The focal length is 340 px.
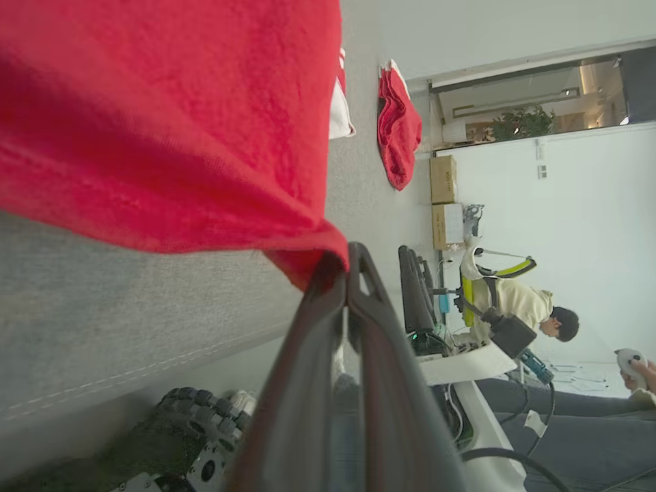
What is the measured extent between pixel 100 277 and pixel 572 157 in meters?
4.908

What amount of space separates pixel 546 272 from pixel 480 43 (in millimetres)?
3720

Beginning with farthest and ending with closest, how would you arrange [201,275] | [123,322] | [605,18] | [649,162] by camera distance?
[649,162] → [605,18] → [201,275] → [123,322]

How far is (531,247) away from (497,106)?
2136 mm

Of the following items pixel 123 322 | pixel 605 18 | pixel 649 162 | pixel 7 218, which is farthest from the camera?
pixel 649 162

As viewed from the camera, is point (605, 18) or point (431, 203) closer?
point (605, 18)

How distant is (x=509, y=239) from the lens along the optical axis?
405.6 centimetres

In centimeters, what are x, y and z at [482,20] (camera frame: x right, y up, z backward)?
(45.7, 66.5, -93.4)

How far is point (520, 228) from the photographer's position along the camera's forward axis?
401.6cm

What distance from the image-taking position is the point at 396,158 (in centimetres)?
52.4

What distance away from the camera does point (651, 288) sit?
3555 mm

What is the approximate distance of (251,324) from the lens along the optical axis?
0.810 feet

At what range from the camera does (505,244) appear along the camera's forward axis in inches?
160.16

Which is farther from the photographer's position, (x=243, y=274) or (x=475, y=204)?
(x=475, y=204)

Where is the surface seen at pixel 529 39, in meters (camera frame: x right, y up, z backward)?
(0.647, 0.660, -1.009)

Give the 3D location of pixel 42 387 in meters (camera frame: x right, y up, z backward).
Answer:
(-0.110, -0.055, -0.127)

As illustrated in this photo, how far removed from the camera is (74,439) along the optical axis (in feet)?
0.463

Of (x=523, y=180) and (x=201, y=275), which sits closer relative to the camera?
(x=201, y=275)

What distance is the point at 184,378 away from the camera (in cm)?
19.9

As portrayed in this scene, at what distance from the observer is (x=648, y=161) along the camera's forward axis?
3572 mm

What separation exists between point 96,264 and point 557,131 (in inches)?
209.80

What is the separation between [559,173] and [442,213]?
147.7cm

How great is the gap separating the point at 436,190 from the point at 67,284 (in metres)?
4.259
